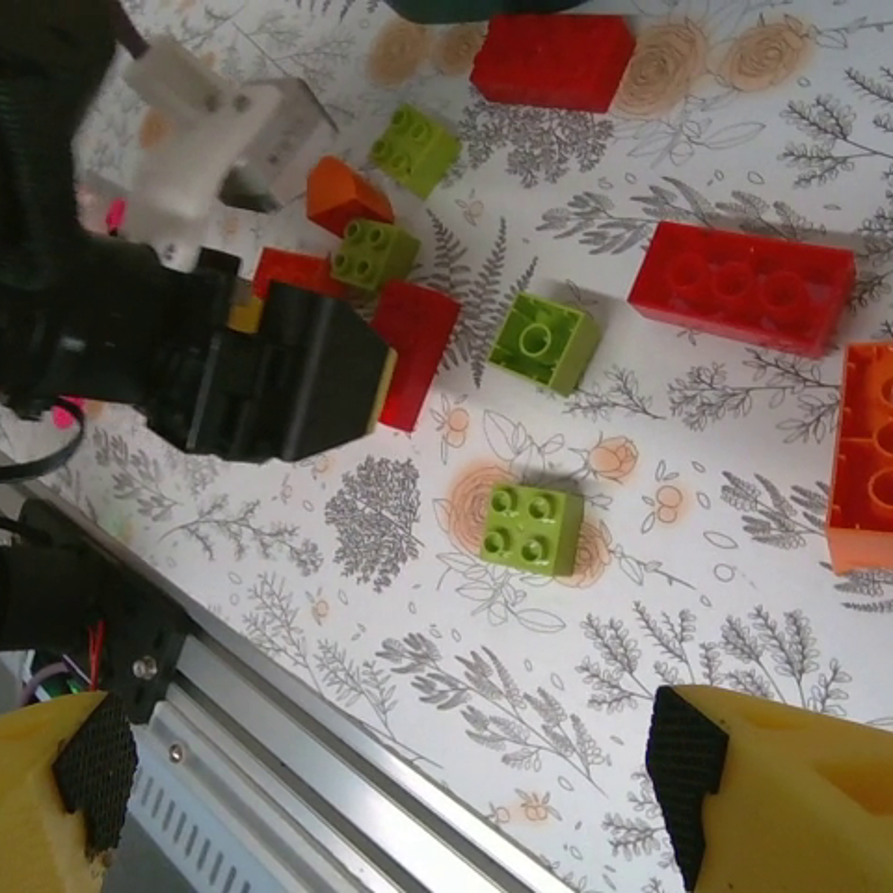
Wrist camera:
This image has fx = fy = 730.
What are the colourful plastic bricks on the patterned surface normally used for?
They are toys that children click together to build things.
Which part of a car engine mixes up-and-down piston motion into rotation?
The crankshaft
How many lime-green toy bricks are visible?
There are four lime-green toy bricks.
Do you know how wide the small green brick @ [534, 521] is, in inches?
1.4 inches
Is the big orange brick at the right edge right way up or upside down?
Upside down
